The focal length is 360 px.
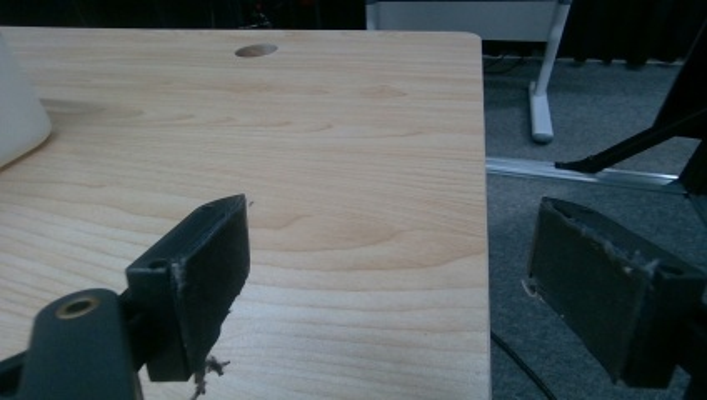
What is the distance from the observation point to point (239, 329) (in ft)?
0.473

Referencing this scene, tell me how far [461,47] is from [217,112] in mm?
264

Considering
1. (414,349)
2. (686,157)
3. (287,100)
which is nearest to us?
(414,349)

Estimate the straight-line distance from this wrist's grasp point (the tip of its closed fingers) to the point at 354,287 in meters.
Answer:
0.055

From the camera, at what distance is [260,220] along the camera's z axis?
193 millimetres

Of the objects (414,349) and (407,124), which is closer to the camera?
(414,349)

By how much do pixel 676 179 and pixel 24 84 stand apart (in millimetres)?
1403

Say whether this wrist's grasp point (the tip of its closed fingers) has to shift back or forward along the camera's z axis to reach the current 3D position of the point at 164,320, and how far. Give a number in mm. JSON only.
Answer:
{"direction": "back", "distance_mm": 47}

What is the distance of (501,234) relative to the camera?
3.100ft

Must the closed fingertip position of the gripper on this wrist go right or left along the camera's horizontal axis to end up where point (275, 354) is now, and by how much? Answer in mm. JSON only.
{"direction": "left", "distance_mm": 38}

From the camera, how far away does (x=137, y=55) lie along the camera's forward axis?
1.418ft

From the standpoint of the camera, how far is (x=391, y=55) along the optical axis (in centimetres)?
38.0

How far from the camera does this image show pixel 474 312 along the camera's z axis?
0.144 meters

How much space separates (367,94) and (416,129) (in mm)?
72

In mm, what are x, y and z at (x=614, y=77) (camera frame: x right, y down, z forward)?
(1177, -550, 1617)

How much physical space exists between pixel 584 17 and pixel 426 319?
1820 millimetres

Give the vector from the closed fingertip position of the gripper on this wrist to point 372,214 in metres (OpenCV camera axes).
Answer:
(0.002, 0.001, 0.079)

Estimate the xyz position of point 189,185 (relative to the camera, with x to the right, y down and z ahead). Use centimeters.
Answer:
(-10.0, -0.8, 22.0)

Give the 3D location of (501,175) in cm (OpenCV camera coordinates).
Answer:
(46.6, -7.5, 113.9)

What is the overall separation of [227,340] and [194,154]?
0.151m

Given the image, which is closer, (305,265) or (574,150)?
(305,265)

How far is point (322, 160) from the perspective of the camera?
233mm

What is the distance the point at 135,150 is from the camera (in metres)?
0.257

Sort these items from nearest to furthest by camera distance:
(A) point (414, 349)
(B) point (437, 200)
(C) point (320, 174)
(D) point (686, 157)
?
(A) point (414, 349) → (B) point (437, 200) → (C) point (320, 174) → (D) point (686, 157)

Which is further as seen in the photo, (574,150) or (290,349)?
(574,150)

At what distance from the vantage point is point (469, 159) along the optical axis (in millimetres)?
226

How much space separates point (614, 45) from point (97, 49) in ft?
6.099
